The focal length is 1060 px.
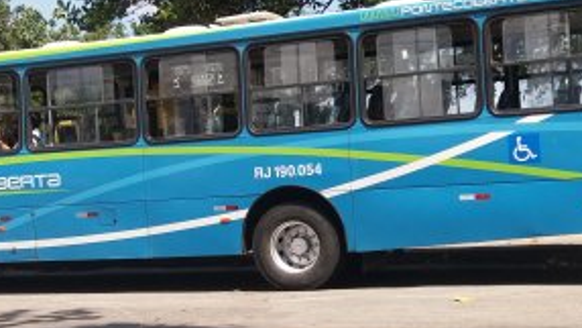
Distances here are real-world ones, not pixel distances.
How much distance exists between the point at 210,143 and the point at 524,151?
3.16 metres

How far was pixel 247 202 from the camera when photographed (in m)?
11.0

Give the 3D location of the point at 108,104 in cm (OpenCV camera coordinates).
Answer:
(-199, -65, 1145)

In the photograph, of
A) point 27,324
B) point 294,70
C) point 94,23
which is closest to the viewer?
point 27,324

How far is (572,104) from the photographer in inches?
394

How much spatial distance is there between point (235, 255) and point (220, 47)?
220 cm

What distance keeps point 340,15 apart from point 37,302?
433 centimetres

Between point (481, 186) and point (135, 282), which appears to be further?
point (135, 282)

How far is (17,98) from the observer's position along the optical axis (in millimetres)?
11760

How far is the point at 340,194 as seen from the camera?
35.1 ft

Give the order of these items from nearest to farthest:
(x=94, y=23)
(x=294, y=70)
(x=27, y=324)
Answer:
(x=27, y=324)
(x=294, y=70)
(x=94, y=23)

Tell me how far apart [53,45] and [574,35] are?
218 inches

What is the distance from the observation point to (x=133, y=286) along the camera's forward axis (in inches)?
487

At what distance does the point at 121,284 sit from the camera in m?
12.6

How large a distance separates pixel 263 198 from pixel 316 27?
183cm

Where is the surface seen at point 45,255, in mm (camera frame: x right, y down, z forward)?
(-2737, 1024, 11645)

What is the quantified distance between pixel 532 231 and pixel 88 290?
5078mm

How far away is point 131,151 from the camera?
1131cm

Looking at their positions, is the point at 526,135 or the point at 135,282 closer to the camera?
the point at 526,135

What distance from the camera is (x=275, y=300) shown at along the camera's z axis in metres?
10.1

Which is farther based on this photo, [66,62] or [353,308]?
[66,62]

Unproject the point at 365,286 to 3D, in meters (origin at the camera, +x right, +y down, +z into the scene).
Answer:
(0.77, 1.28, 11.22)

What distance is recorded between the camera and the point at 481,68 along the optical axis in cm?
1028
